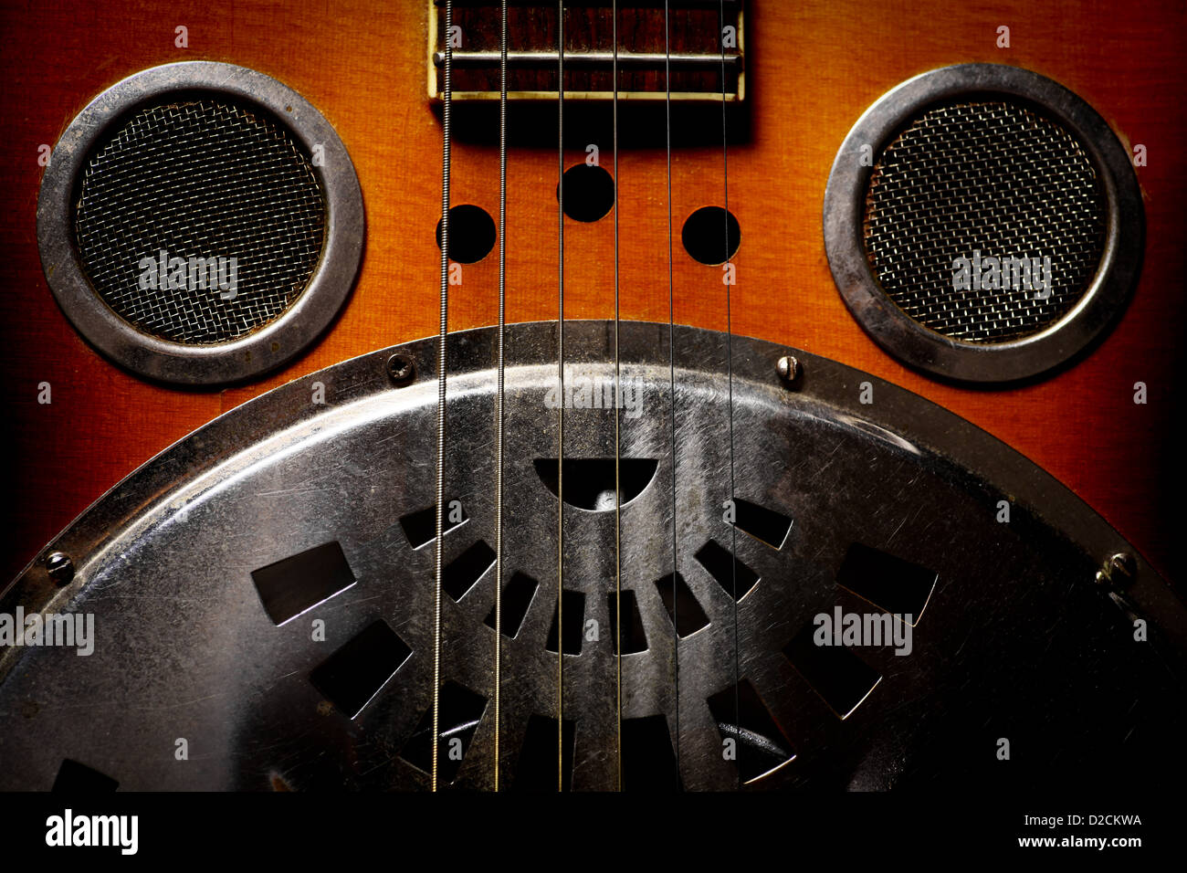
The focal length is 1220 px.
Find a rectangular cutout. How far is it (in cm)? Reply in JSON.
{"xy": [303, 581], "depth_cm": 22.0}
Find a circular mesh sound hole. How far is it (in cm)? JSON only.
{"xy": [198, 216], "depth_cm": 22.5}
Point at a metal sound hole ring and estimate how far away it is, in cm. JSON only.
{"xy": [201, 224], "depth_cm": 22.5}
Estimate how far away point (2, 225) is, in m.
0.224
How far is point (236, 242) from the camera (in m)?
0.225
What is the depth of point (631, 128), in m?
0.228
